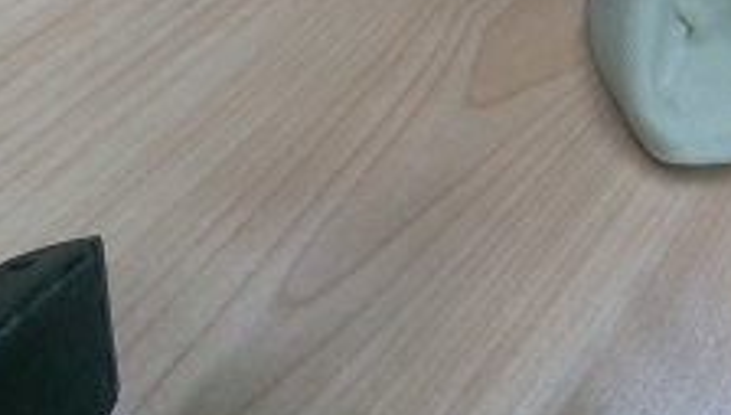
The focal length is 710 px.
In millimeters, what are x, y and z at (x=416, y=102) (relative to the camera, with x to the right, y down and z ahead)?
(10, -21, 147)

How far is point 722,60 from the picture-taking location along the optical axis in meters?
0.155

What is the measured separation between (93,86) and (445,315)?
0.083 meters

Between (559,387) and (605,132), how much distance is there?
2.27 inches

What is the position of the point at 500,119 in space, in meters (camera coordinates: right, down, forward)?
(0.028, -0.018, 0.146)

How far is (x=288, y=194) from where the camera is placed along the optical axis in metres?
0.132

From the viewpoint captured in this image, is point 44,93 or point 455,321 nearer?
point 455,321

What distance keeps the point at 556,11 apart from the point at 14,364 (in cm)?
14.0

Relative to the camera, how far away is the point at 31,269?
7.7 cm

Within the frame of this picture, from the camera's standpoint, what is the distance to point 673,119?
0.143 meters

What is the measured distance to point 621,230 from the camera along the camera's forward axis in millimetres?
134

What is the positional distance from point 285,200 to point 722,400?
0.272ft

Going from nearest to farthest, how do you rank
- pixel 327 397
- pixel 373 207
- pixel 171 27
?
pixel 327 397
pixel 373 207
pixel 171 27

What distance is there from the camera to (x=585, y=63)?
15.7 centimetres

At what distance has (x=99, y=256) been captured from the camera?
0.276ft

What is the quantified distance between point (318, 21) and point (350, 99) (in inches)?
0.91

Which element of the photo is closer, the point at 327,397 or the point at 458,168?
the point at 327,397

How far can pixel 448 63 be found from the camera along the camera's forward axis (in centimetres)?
15.4

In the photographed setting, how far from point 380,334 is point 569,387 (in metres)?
0.032

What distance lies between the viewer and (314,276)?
0.123m

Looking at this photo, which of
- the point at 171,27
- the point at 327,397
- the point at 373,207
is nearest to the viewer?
the point at 327,397

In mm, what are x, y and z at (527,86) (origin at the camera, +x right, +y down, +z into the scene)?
(34, -26, 152)

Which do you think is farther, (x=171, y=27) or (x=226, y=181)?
(x=171, y=27)
